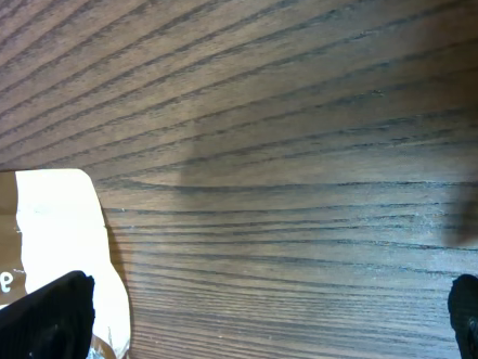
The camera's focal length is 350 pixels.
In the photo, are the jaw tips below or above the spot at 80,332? above
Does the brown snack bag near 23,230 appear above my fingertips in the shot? yes
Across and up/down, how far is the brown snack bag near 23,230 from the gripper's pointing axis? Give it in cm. 12.2 cm left, 2.6 cm down
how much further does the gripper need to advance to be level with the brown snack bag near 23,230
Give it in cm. about 6.3 cm
